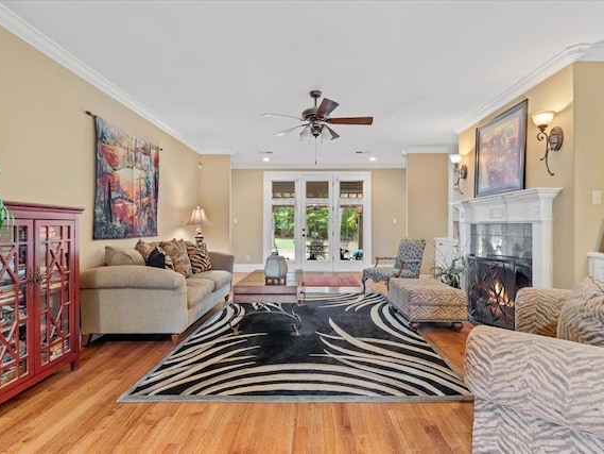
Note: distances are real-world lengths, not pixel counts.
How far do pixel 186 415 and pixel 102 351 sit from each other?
1.51 meters

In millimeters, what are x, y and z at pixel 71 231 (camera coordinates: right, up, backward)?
(-1706, -32, -2570)

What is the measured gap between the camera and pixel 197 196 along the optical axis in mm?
6560

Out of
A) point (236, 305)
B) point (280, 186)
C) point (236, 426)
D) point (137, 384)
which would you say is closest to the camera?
point (236, 426)

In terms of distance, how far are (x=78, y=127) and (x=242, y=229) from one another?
4.79m

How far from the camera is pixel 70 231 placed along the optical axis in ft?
8.40

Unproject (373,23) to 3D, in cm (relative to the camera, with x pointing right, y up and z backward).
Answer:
(52, 147, -242)

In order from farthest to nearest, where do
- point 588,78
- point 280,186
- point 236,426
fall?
1. point 280,186
2. point 588,78
3. point 236,426

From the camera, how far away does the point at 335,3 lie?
2.21 m

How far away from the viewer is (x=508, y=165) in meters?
3.66

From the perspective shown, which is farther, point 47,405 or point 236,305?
point 236,305

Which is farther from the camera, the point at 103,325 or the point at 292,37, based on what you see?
the point at 103,325

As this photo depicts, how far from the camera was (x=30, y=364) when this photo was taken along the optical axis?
7.23ft

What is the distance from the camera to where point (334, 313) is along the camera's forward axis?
4.13 meters

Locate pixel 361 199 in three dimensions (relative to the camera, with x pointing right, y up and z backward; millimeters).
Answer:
(1380, 635, -7700)

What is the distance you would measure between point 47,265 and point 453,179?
18.8ft

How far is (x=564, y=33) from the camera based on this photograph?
252cm

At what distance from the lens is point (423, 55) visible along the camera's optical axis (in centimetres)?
286

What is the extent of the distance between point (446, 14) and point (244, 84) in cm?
200

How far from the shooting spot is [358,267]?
7.70 meters

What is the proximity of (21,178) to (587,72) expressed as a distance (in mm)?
4694

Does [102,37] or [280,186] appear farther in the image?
[280,186]

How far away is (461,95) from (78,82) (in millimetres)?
3937
